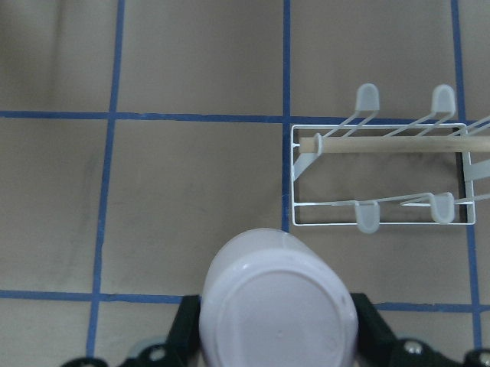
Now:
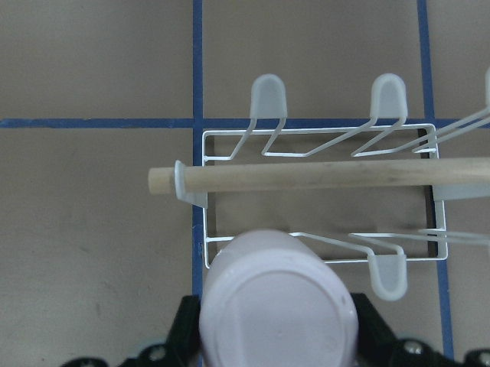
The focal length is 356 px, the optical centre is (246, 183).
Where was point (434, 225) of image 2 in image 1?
[464, 197]
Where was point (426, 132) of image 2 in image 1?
[459, 129]
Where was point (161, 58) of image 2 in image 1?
[259, 71]
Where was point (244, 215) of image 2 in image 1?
[321, 188]
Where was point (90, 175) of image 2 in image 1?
[207, 156]
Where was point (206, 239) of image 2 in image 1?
[293, 204]
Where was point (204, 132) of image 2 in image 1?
[293, 126]
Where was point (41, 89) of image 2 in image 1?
[171, 92]
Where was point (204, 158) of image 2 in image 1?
[293, 145]
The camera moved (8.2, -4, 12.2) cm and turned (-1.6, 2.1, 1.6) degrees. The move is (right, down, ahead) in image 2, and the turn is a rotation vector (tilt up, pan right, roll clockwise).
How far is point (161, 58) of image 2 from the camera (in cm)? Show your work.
Same point in image 1: (259, 71)
Lens distortion: small
Without the rotation = (259, 71) rotated by (1.6, -2.1, -1.6) degrees = (243, 60)
Disparity in x = 243 - 161 = 82 px
Pixels from centre = 243 - 246 = -3 px
Depth = (focal length * move right - pixels from centre * move ahead) / disparity = (356 * 8.2 - (-3) * 12.2) / 82 = (2919.2 - (-36.6)) / 82 = 2955.8 / 82 = 36.0 cm
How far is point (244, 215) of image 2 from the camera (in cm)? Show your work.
Same point in image 1: (321, 188)
Lens distortion: small
Without the rotation = (321, 188) rotated by (1.6, -2.1, -1.6) degrees = (307, 176)
Disparity in x = 307 - 244 = 63 px
Pixels from centre = 307 - 246 = 61 px
Depth = (focal length * move right - pixels from centre * move ahead) / disparity = (356 * 8.2 - 61 * 12.2) / 63 = (2919.2 - 744.2) / 63 = 2175 / 63 = 34.5 cm
